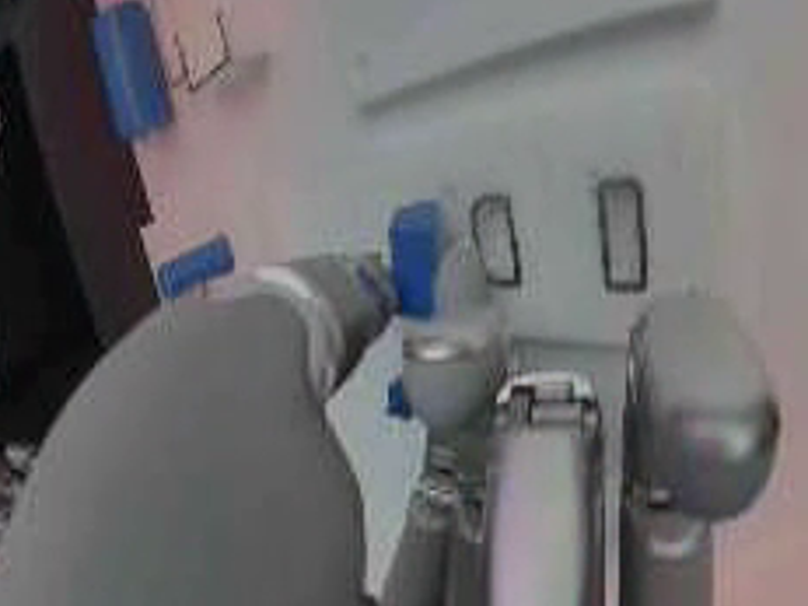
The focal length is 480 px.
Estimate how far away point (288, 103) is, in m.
0.174
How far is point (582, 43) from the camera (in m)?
0.100
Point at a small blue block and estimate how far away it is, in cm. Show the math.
Position in the image: (134, 78)
Endpoints: (118, 6), (143, 133)
Size in the image = √((143 - 118)² + (133 - 6)²) = 129 px
True size ≈ 5.8 cm
Depth = focal length · true size / size in the image = 480 · 5.8 / 129 = 21.6 cm
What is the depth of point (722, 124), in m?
0.084
